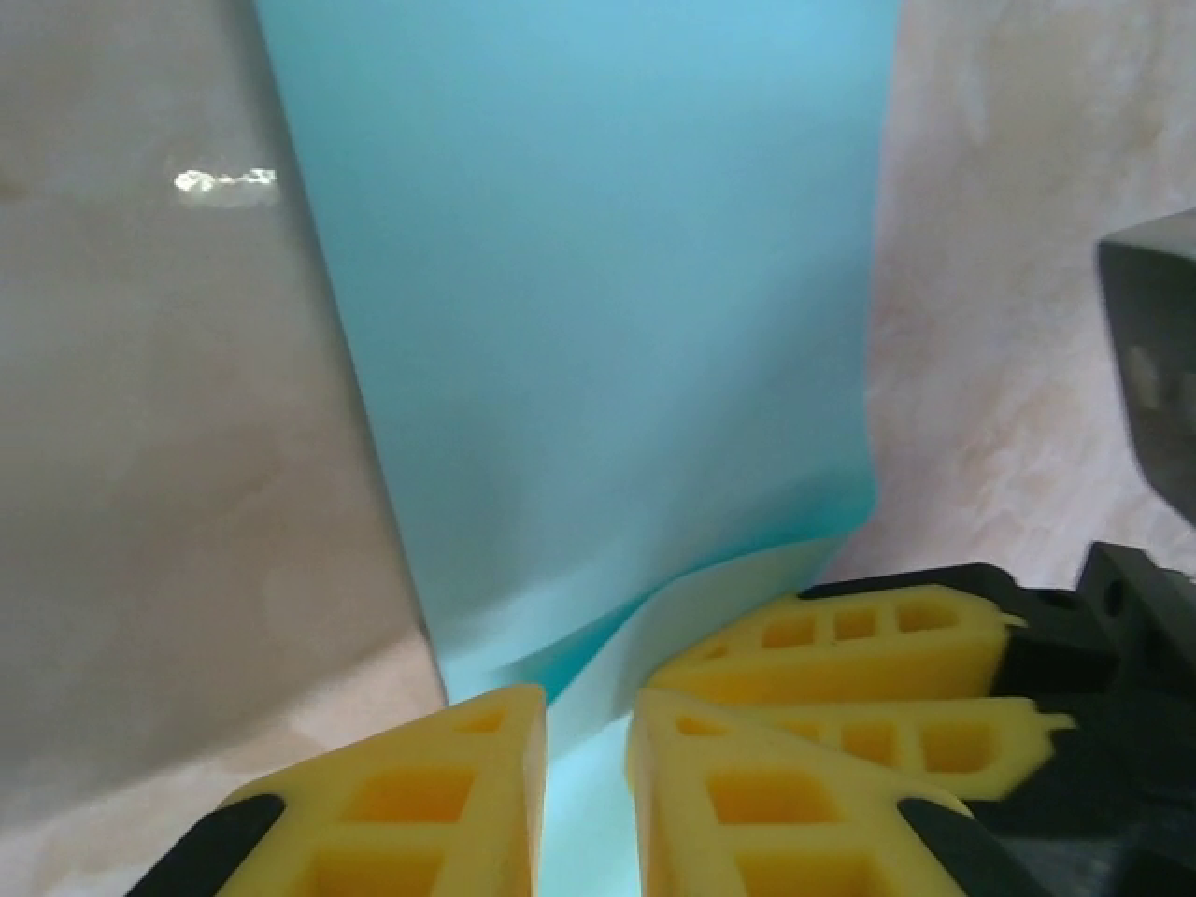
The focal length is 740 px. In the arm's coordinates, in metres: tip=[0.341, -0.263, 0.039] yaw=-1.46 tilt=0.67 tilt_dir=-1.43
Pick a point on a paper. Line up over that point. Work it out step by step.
Paper: at (591, 210)
Going straight down, the gripper lands at: (497, 632)
Error right in the picture: about 0.017 m
Error up in the picture: about 0.060 m
Picture right, in the arm's axes = (cos(yaw), sin(yaw)) = (cos(-1.46), sin(-1.46)) = (0.111, -0.994)
Picture up, in the arm's axes = (-sin(yaw), cos(yaw)) = (0.994, 0.111)
Move = error right * picture right + error up * picture up = 0.017 * (0.111, -0.994) + 0.060 * (0.994, 0.111) = (0.062, -0.010) m
Target = tip + move = (0.341, -0.263) + (0.062, -0.010) = (0.403, -0.273) m
Distance to move = sqrt(0.062^2 + (-0.010)^2) = 0.063 m
Lined up to begin with (within 0.02 m)? 0.063 >= 0.02, so no
